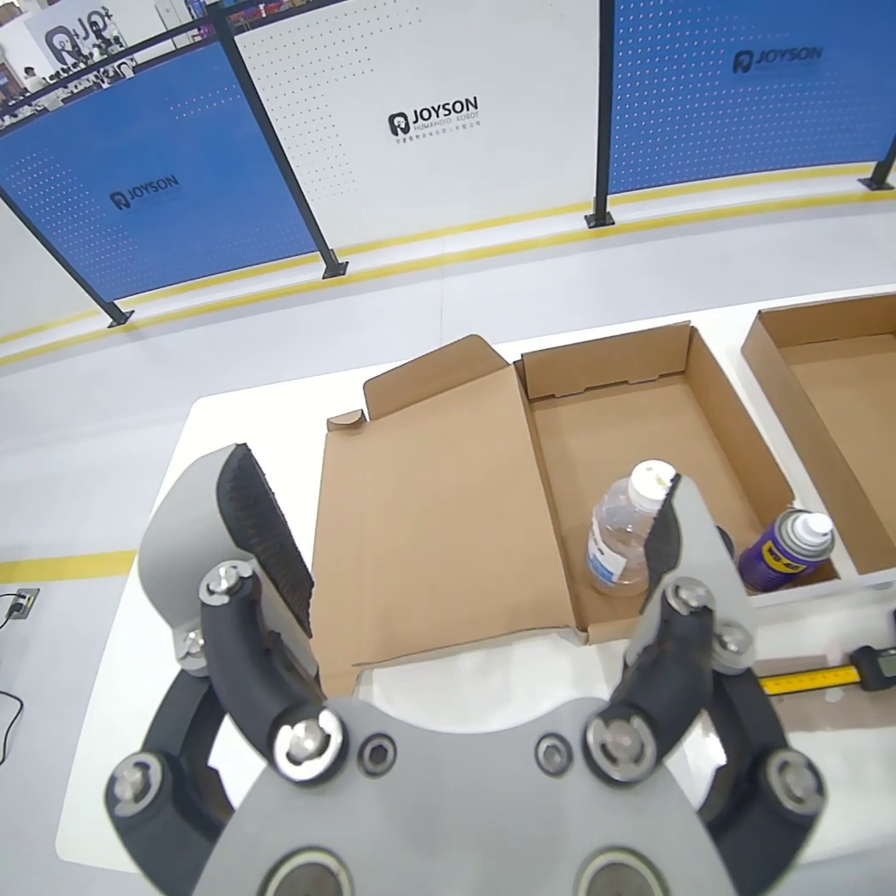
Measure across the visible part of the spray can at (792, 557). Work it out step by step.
True size ≈ 4.7 cm
Edge pixels: (766, 528), (808, 574)
Apparent size = √((808 - 766)² + (574 - 528)²) = 62 px
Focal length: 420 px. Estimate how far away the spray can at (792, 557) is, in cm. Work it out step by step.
Depth = focal length × true size / apparent size = 420 × 4.7 / 62 = 31.8 cm
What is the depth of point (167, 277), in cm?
235.4
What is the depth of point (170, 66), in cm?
154.8
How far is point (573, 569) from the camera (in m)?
0.425
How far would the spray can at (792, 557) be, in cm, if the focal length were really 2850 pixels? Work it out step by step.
Depth = focal length × true size / apparent size = 2850 × 4.7 / 62 = 216.0 cm
